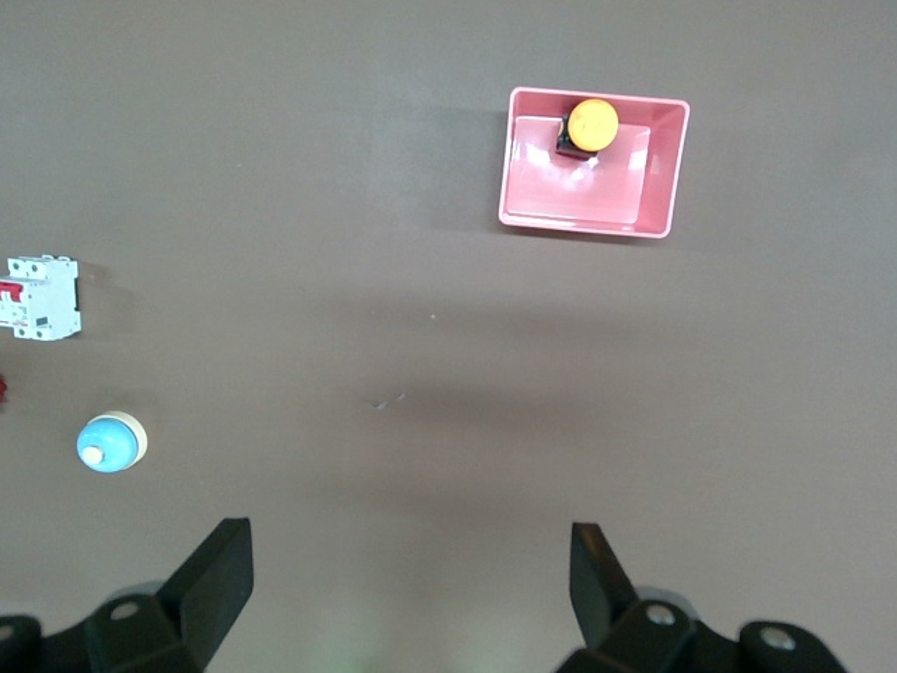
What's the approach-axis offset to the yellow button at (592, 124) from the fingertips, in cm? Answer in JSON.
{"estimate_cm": 29.1}
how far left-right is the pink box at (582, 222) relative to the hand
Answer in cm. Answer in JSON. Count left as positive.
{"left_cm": -14.0}
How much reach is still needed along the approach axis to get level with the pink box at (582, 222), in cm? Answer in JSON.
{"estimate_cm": 37.5}
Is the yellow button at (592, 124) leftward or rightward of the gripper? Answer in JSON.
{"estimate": "right"}
